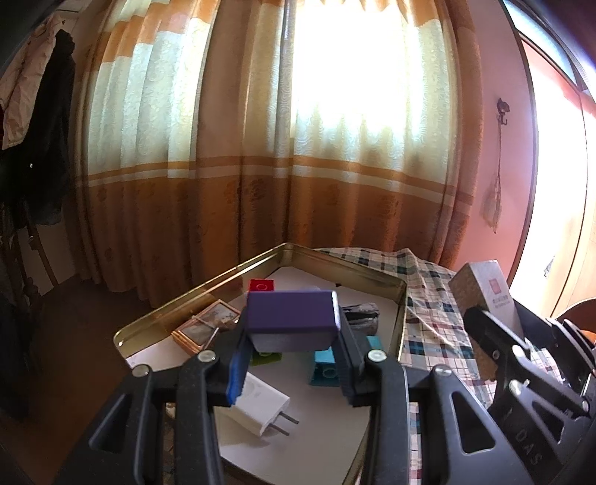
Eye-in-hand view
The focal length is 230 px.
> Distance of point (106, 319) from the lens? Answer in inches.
around 35.6 inches
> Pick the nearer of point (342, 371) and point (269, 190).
point (342, 371)
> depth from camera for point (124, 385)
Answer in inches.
around 2.1 inches
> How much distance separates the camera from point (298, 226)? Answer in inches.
around 29.0 inches
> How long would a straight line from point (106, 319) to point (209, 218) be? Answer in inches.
around 35.7 inches
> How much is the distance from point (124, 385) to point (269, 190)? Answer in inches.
around 28.6 inches
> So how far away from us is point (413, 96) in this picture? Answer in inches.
around 21.5 inches
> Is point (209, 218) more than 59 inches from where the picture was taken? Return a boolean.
false
